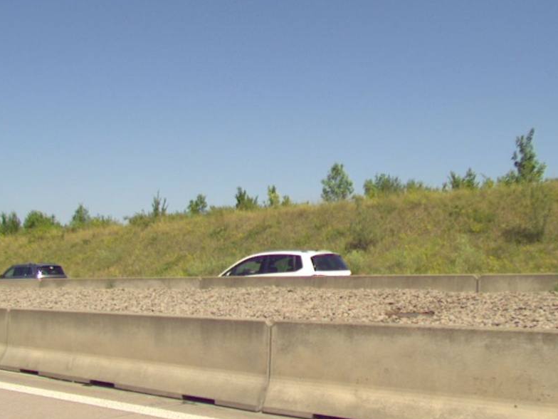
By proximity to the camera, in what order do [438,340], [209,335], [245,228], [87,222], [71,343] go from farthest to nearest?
1. [87,222]
2. [245,228]
3. [71,343]
4. [209,335]
5. [438,340]

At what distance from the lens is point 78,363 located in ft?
33.7

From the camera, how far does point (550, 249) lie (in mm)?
31806

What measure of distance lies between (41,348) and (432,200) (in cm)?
3157

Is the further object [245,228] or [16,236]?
[16,236]

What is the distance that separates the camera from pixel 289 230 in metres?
44.8

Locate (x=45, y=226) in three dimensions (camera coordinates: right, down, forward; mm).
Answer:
(-23987, 1691, 71845)

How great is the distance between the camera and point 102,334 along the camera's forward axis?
10024 millimetres

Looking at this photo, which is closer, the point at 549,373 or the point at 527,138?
the point at 549,373

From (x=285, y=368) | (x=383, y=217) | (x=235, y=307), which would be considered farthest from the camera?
(x=383, y=217)

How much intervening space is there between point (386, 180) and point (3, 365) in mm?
36917

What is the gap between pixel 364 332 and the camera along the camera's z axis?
7271 mm

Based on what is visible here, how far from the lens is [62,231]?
7051 centimetres

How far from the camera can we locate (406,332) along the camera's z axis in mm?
6980

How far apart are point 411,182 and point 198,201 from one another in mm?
18559

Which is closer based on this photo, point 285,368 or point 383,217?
point 285,368

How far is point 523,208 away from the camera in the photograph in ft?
118

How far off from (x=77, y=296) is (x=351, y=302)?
7.25 metres

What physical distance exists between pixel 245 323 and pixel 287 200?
142 ft

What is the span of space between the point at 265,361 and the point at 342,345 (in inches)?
41.1

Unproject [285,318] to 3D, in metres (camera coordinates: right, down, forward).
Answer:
(0.08, 1.47, 9.73)

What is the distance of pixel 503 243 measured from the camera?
33.8m

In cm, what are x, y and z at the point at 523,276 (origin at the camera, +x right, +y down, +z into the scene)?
(355, 97, 1046)
